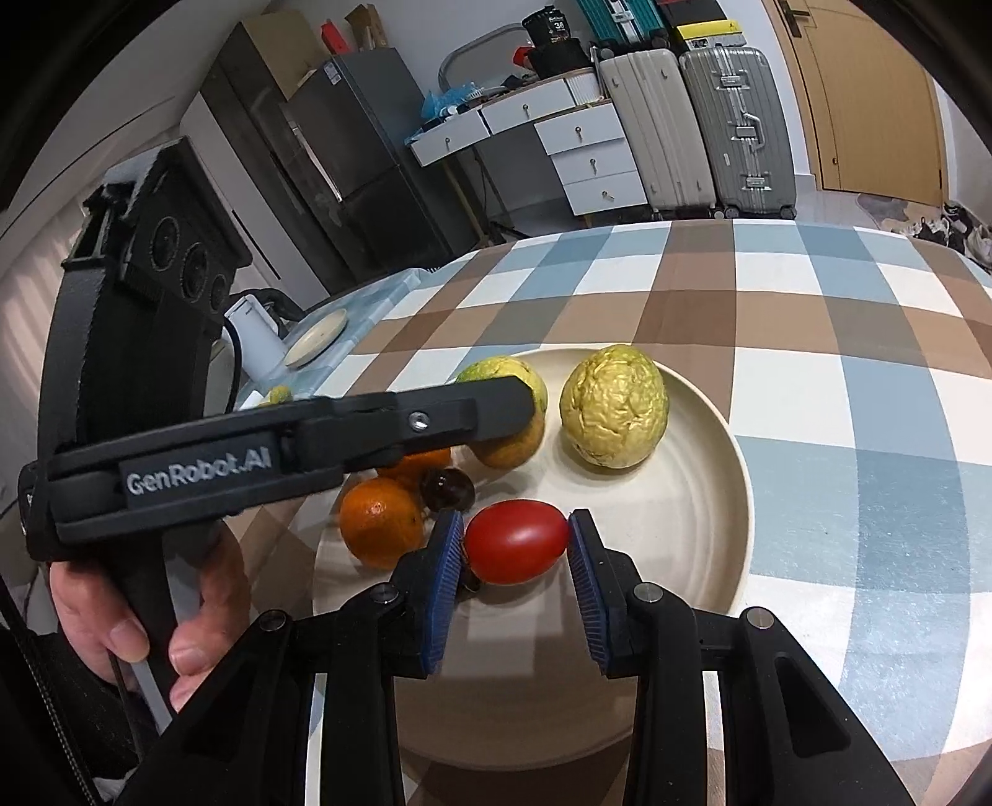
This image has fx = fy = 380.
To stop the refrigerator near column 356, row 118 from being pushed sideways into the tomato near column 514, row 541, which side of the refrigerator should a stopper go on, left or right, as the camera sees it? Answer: right
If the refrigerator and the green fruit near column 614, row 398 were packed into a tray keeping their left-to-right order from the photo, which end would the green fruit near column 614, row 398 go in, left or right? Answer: right
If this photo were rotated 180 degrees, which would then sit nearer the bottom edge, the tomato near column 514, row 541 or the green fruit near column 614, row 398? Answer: the green fruit
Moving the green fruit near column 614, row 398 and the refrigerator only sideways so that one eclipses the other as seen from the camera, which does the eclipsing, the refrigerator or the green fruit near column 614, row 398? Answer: the green fruit
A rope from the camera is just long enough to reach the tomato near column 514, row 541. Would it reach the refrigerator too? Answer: no
